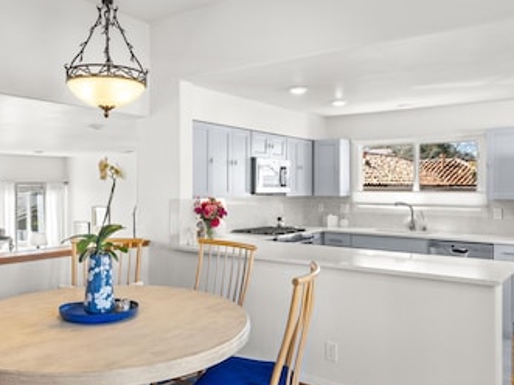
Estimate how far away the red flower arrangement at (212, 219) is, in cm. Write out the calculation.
Edges: (210, 197), (210, 237)
True span ≈ 32.2 cm
Span in pixels = 237 - 197 = 40 px
Focal length ≈ 500 px
Distance from the camera = focal length · true span / span in pixels = 500 · 32.2 / 40 = 402.5 cm
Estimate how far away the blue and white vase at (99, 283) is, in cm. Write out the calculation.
Edges: (99, 253), (99, 313)
True span ≈ 27.1 cm
Span in pixels = 313 - 253 = 60 px
Distance from the camera = focal length · true span / span in pixels = 500 · 27.1 / 60 = 225.8 cm
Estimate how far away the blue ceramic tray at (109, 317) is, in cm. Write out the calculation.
Edges: (59, 314), (138, 311)
True span ≈ 35.1 cm
Span in pixels = √((138 - 59)² + (314 - 311)²) = 79 px
Distance from the camera = focal length · true span / span in pixels = 500 · 35.1 / 79 = 222.2 cm
